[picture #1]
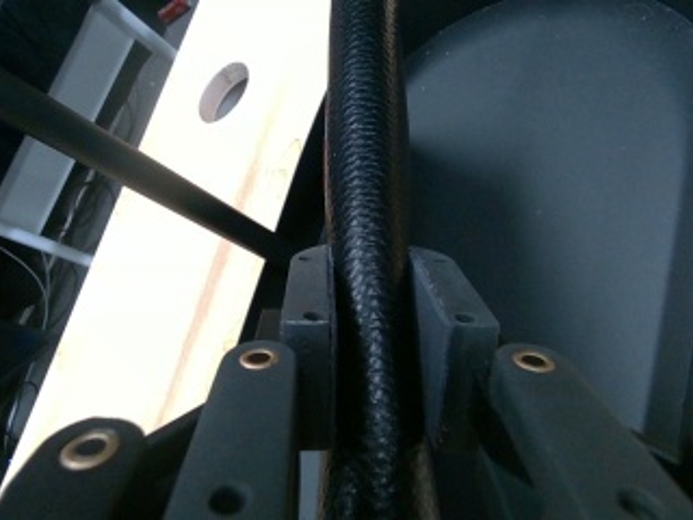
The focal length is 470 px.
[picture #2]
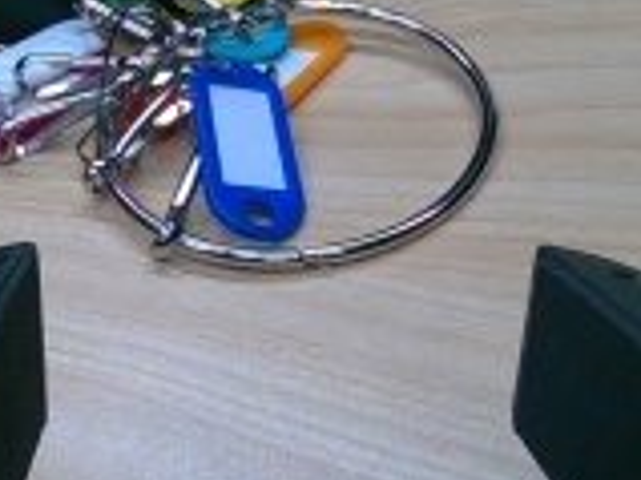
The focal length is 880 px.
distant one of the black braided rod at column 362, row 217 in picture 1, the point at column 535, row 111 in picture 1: the point at column 535, row 111 in picture 1
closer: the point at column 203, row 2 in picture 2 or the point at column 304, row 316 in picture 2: the point at column 304, row 316 in picture 2
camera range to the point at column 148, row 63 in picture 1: 62.8 inches
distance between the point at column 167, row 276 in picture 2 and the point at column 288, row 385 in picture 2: 1.5 inches
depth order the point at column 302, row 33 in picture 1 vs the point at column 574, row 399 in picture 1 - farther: the point at column 302, row 33 in picture 1
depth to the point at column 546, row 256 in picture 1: 6.9 inches
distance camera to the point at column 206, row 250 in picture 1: 11.2 inches
